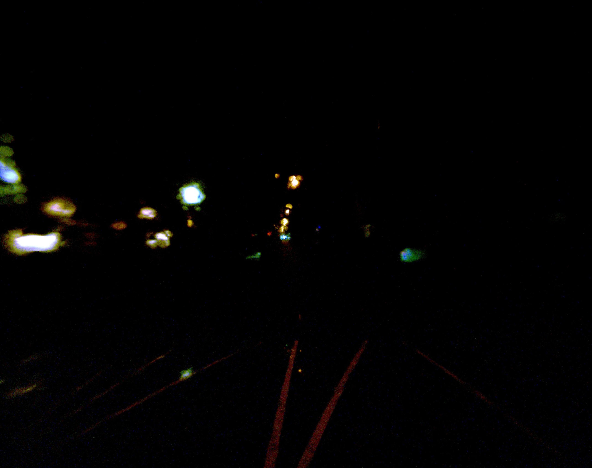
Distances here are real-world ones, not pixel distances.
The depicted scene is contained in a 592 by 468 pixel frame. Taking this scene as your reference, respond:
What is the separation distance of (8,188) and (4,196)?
0.29 meters

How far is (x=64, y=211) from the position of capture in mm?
7330

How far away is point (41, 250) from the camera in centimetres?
695

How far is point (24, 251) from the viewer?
670 centimetres

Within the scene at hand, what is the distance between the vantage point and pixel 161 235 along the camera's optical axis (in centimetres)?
950

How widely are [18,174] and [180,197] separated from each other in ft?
15.9

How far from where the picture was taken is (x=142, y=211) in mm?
8877

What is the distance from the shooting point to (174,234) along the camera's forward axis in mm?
10077

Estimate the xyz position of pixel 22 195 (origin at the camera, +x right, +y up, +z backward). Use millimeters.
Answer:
(-8865, 1298, -6706)

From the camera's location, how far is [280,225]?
190ft

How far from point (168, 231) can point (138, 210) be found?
1442 mm

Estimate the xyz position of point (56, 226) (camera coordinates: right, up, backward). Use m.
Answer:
(-8.40, 0.36, -7.24)

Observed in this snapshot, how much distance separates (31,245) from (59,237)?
2.18 feet

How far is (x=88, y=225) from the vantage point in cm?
817

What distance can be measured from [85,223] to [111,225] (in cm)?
74

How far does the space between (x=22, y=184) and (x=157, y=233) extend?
4.01 metres

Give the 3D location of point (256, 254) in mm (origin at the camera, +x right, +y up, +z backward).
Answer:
(-2593, -1147, -13230)

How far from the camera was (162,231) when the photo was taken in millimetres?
9546
